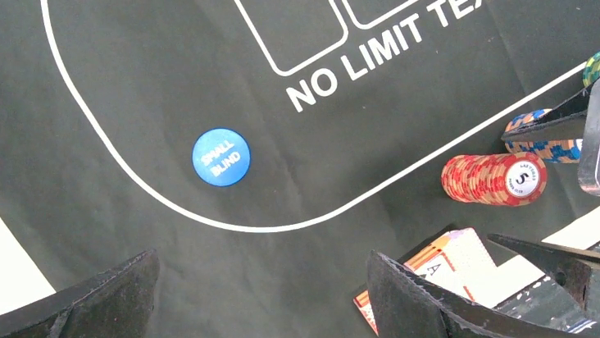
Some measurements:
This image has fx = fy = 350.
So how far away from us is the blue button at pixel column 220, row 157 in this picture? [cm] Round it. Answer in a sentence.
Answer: The blue button at pixel column 220, row 157 has a depth from the camera of 30 cm.
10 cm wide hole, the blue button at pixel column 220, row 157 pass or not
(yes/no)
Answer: yes
